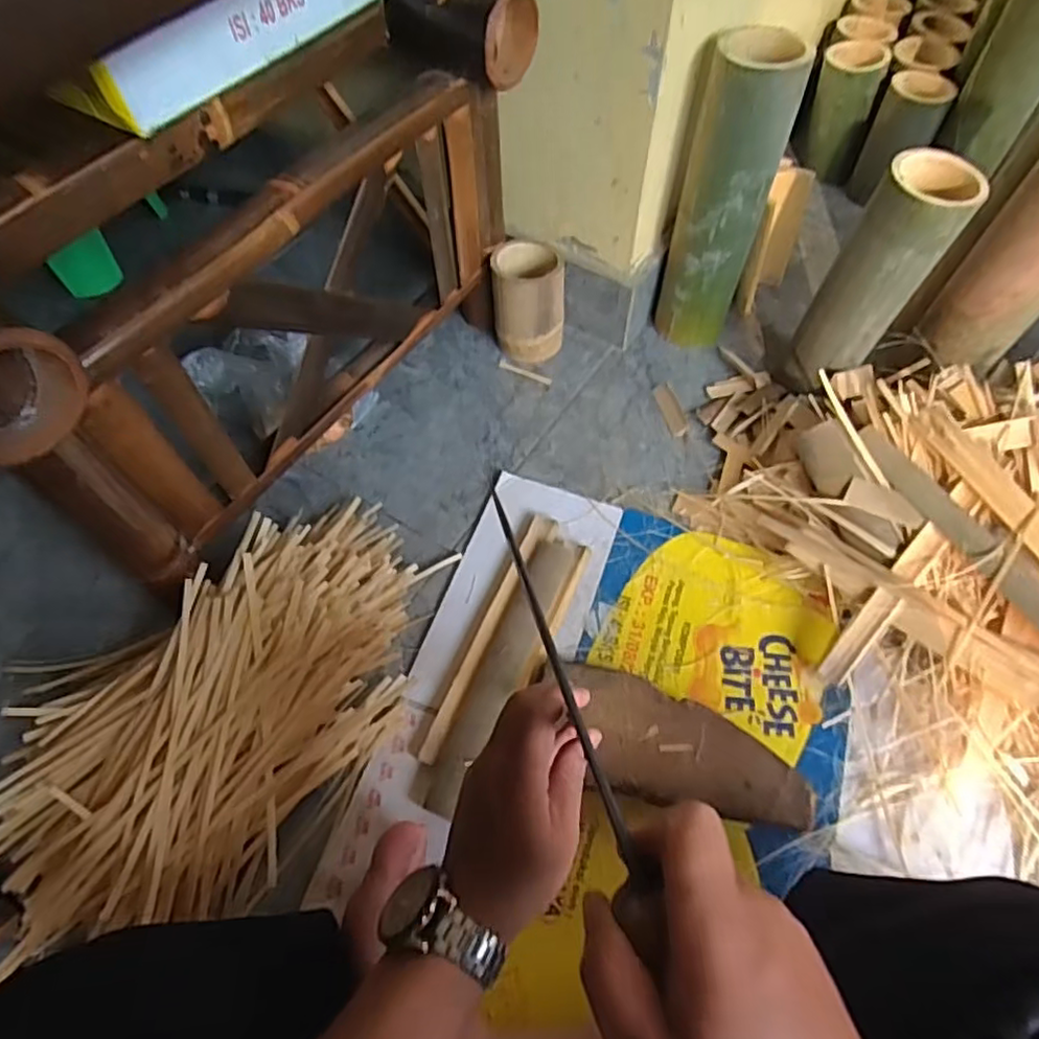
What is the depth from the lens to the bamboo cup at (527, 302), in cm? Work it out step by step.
Opposite edges: (525, 240), (527, 366)
Actual size parallel to the image plane ≈ 15.7 cm
Apparent size = √((527 − 525)² + (366 − 240)²) = 126 px
Focal length ≈ 660 px
Distance = focal length × actual size / apparent size = 660 × 15.7 / 126 = 82.2 cm
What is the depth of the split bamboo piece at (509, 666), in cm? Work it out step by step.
Opposite edges: (562, 538), (427, 810)
Actual size parallel to the image plane ≈ 29.1 cm
Apparent size = √((562 − 427)² + (810 − 538)²) = 304 px
Distance = focal length × actual size / apparent size = 660 × 29.1 / 304 = 63.2 cm
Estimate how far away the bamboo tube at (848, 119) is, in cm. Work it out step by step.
Opposite edges: (862, 39), (822, 182)
Actual size parallel to the image plane ≈ 22.2 cm
Apparent size = √((862 − 822)² + (182 − 39)²) = 148 px
Distance = focal length × actual size / apparent size = 660 × 22.2 / 148 = 99.0 cm
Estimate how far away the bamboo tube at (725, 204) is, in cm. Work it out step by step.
Opposite edges: (770, 25), (687, 346)
Actual size parallel to the image plane ≈ 37.8 cm
Apparent size = √((770 − 687)² + (346 − 25)²) = 332 px
Distance = focal length × actual size / apparent size = 660 × 37.8 / 332 = 75.1 cm
